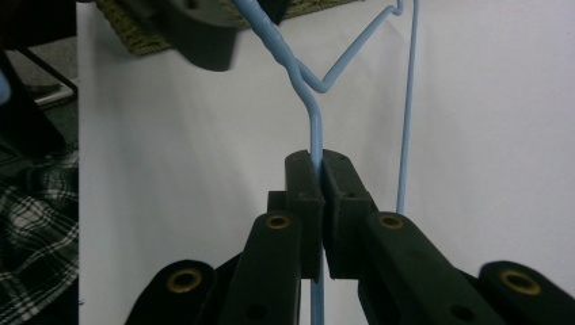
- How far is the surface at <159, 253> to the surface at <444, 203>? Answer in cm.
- approx. 19.7 centimeters
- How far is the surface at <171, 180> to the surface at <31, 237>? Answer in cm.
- approx. 15.0 centimeters
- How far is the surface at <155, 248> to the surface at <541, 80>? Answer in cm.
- approx. 32.9 centimeters
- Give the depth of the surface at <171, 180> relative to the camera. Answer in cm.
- approx. 22.2 centimeters
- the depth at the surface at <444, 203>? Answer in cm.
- approx. 20.1 centimeters
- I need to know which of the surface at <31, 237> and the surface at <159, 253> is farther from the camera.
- the surface at <31, 237>
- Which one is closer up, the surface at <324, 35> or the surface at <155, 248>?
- the surface at <155, 248>
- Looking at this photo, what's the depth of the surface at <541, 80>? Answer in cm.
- approx. 24.1 centimeters
